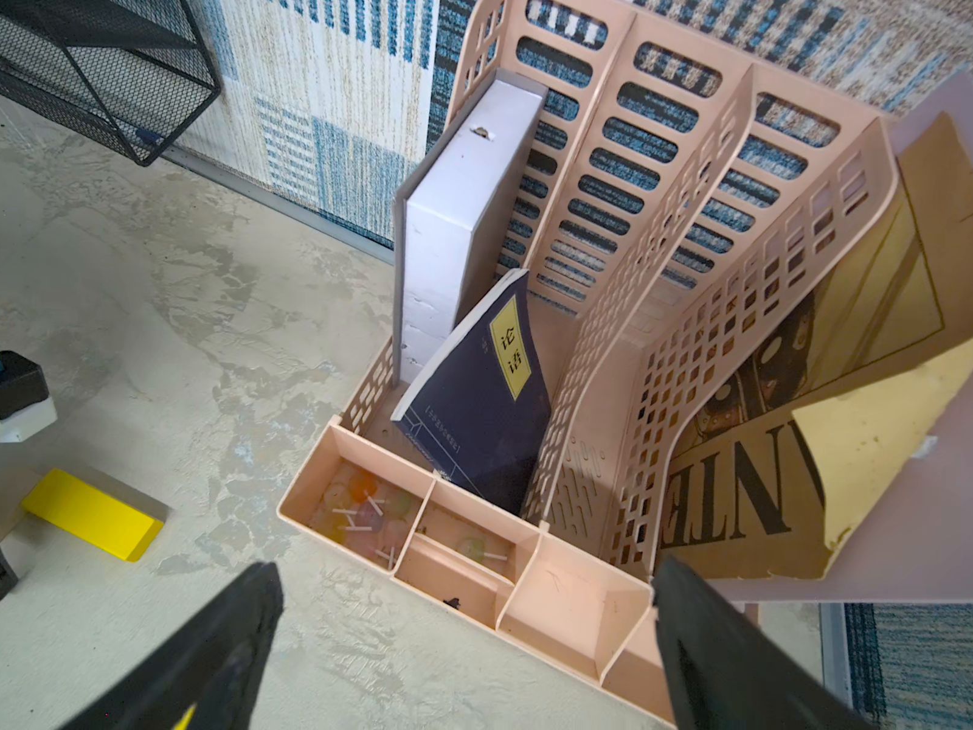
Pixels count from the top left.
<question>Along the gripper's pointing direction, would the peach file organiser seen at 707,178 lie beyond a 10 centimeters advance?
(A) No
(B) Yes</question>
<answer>(B)</answer>
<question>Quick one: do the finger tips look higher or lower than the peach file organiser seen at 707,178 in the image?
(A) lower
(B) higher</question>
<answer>(A)</answer>
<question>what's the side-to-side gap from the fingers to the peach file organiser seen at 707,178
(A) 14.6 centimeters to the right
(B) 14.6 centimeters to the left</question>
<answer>(A)</answer>
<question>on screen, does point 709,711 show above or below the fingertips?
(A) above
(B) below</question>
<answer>(B)</answer>
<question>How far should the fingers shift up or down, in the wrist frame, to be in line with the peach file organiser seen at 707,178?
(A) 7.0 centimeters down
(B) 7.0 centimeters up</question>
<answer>(B)</answer>
